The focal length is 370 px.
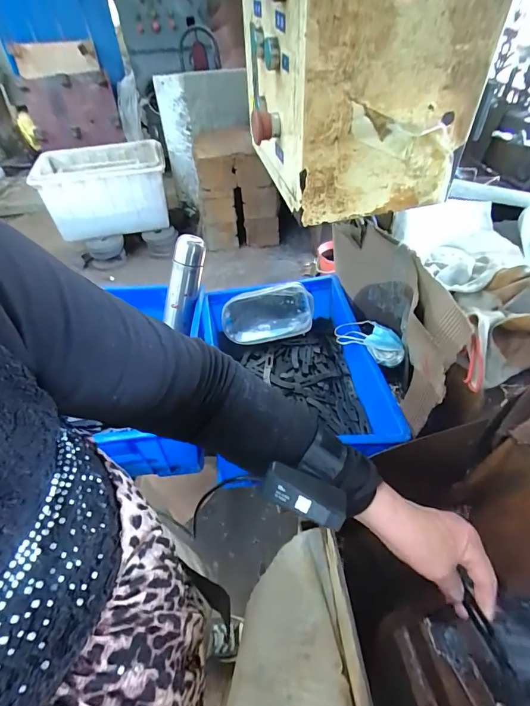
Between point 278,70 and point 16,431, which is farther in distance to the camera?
point 278,70

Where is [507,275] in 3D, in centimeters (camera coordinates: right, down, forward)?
(32.9, -10.6, 50.4)

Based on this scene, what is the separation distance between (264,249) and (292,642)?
1.910 meters

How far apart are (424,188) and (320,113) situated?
17.5 cm

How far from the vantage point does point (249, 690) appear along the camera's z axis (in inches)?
16.94

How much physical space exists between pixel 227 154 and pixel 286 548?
181.9 centimetres

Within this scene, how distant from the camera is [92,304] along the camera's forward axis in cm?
22.1

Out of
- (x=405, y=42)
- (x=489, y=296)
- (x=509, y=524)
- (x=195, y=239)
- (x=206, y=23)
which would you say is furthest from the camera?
(x=206, y=23)

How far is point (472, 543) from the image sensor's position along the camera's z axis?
33.6 centimetres

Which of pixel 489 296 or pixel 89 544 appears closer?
pixel 89 544

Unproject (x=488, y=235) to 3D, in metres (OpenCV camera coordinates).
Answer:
(0.394, -0.207, 0.652)

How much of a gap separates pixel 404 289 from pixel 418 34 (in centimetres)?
31.6

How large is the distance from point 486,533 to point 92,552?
0.490 meters

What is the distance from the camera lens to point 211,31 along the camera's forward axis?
2028mm

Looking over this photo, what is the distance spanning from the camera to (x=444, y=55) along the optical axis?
359 mm

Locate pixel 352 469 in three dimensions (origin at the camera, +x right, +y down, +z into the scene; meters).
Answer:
(0.079, 0.106, 0.336)

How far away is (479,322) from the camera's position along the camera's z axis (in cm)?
43.3

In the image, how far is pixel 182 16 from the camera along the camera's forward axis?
2147mm

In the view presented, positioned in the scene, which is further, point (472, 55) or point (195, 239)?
point (195, 239)

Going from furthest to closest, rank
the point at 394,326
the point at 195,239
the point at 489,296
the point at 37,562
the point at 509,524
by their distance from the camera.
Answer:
the point at 195,239 → the point at 394,326 → the point at 489,296 → the point at 509,524 → the point at 37,562

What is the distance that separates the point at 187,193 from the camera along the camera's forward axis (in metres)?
2.216

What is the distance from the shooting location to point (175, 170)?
2213 mm

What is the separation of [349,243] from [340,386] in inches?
10.83
